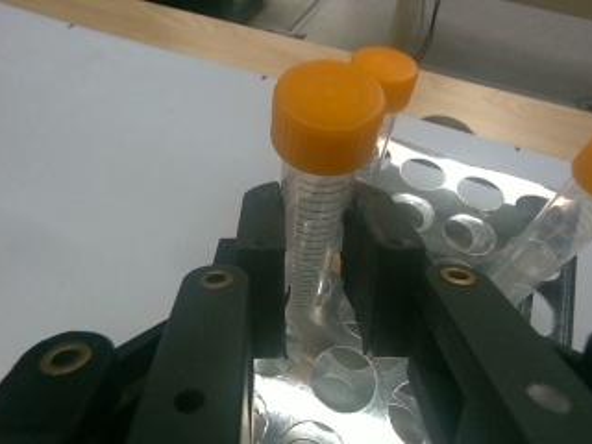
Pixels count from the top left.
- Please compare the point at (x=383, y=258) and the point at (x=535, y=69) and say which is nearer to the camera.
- the point at (x=383, y=258)
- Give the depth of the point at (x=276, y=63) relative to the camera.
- 37.9 cm
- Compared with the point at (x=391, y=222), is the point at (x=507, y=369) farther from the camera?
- no
